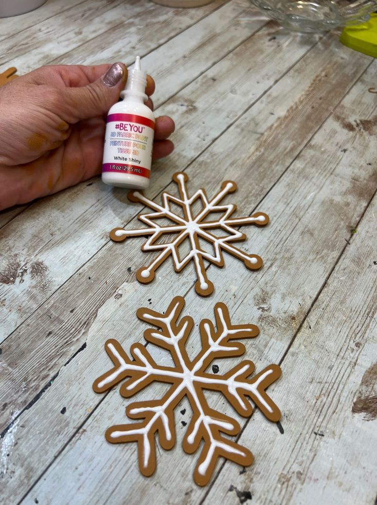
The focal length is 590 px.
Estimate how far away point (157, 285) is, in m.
0.385
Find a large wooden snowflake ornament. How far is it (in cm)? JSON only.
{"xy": [188, 387], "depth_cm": 34.1}
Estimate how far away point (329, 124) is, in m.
0.499
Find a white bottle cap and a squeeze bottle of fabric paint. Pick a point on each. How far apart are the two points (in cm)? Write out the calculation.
White bottle cap: at (135, 82), depth ≈ 40.6 cm
Squeeze bottle of fabric paint: at (130, 135), depth ≈ 39.7 cm
Difference in the image plane ≈ 3.8 cm
Depth difference = 40.6 − 39.7 = 0.9 cm
Distance = √(difference in the image plane² + depth difference²) = √(3.8² + 0.9²) = 3.9 cm
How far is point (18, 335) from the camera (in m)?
0.359
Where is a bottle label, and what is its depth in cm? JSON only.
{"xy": [128, 144], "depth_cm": 39.6}
